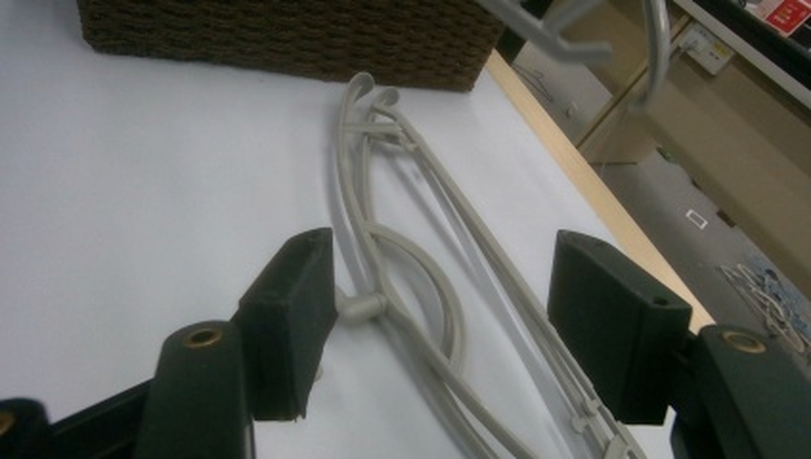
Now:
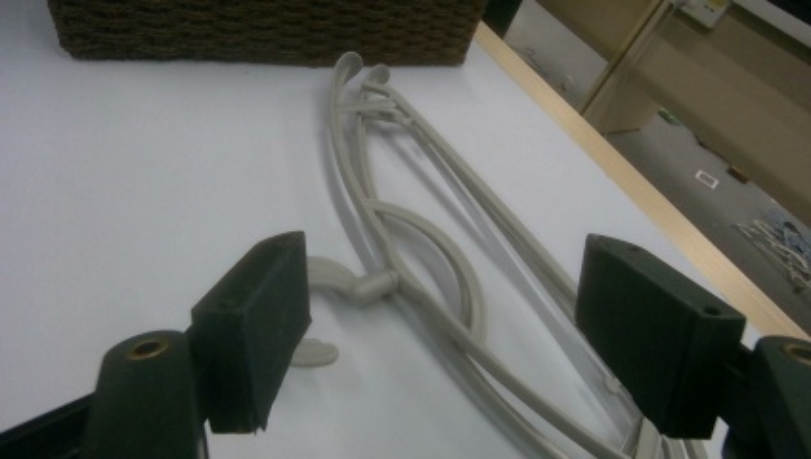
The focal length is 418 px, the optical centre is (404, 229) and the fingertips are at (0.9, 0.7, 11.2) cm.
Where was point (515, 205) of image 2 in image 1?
[505, 238]
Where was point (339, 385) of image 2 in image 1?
[323, 404]
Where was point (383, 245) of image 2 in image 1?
[375, 268]
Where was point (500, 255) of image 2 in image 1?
[486, 287]
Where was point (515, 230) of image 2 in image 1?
[502, 264]
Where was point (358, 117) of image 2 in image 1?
[364, 137]
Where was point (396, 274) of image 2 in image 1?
[385, 298]
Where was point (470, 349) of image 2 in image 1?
[447, 378]
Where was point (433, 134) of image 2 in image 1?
[434, 162]
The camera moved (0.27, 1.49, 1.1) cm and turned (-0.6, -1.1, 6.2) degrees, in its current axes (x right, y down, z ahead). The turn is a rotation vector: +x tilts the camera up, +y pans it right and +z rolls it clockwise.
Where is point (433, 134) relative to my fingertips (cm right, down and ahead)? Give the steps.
Match in image 1: (434, 162)
Lens distortion: small
Without the rotation = (434, 162) rotated by (0.6, 1.1, -6.2) degrees = (434, 154)
Parallax in y = 154 - 134 = 20 px
Pixels from centre = 154 - 229 = -75 px
Depth = (focal length × move down - pixels from centre × move ahead) / parallax = (418 × 1.49 - (-75) × 1.1) / 20 = (622.82 - (-82.5)) / 20 = 705.32 / 20 = 35.3 cm
Right of the camera = (x - centre x) × depth / focal length = (433 - 404) × 35.3 / 418 = 2.4 cm
Down from the camera = (y - centre y) × depth / focal length = (134 - 229) × 35.3 / 418 = -8.0 cm
Offset = (right, down, depth) - fingertips = (2.4, -8.0, 35.3) - (0.9, 0.7, 11.2) = (1.5, -8.7, 24.1) cm
Would the fingertips close on that exact spot? no
